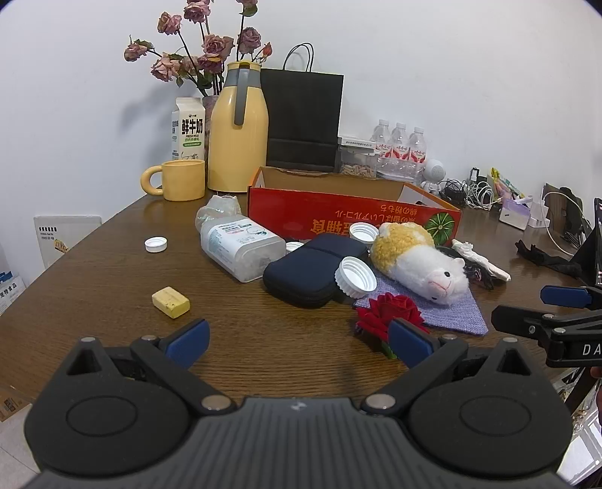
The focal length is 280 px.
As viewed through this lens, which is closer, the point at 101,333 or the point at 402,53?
the point at 101,333

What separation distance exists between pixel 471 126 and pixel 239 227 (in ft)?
3.209

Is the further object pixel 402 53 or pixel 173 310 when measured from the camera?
pixel 402 53

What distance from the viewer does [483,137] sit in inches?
33.27

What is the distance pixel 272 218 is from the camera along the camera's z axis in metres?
0.375

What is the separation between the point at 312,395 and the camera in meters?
0.168

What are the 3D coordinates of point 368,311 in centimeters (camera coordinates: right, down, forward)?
(5.5, 4.8, 21.6)

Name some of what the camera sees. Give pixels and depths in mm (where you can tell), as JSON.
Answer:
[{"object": "cluttered brown wooden table", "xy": [94, 263], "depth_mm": 284}, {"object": "red fabric rose", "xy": [387, 314]}, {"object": "small yellow block", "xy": [170, 302], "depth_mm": 223}]

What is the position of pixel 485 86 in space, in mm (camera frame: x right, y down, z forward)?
(713, -630, 757)

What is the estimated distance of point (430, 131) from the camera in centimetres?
83.7

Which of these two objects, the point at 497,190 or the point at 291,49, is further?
the point at 497,190

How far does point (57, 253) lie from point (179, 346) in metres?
1.271

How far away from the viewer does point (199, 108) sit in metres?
0.627

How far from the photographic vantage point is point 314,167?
75.3cm

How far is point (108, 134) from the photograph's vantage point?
2.455 feet

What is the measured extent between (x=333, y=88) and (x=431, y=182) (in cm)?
45.7

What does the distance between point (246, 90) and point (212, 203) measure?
0.987 feet

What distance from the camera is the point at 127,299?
23.3cm
